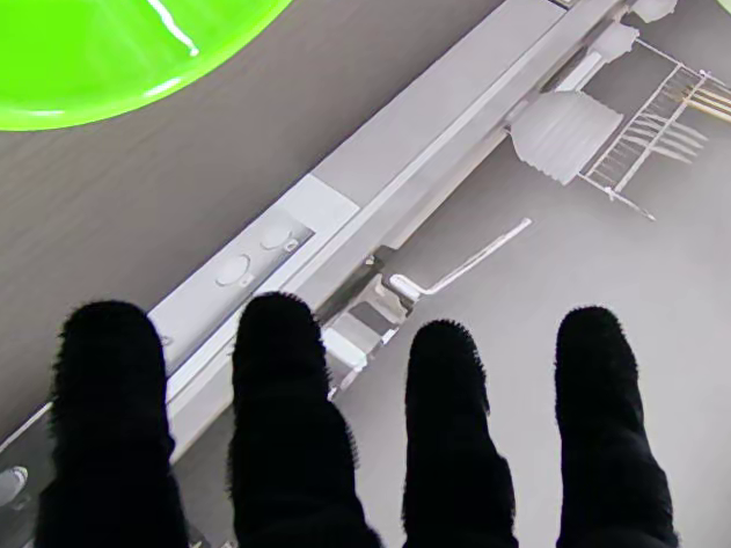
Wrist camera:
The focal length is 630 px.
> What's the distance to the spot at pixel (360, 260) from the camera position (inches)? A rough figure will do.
Approximately 20 in.
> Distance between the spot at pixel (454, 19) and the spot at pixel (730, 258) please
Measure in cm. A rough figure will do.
Just about 33 cm.
